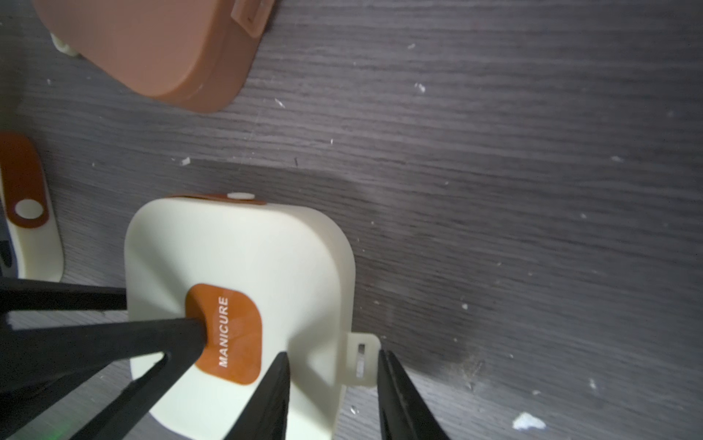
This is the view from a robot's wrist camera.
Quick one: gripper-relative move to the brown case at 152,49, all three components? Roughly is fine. Left by 3 inches, up by 4 inches, forward by 2 inches.
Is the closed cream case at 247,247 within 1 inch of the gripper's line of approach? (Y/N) N.
